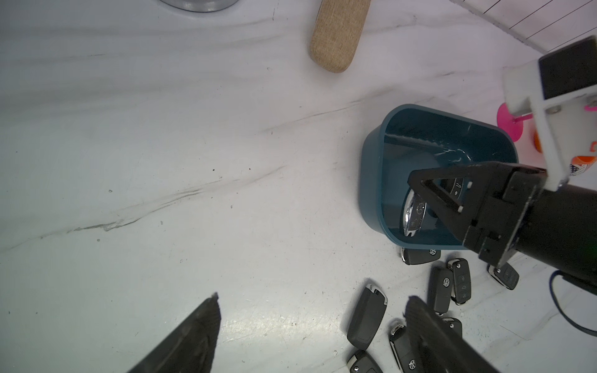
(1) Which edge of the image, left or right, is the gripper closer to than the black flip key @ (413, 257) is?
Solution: Left
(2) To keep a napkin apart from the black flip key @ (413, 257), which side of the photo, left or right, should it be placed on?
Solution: Left
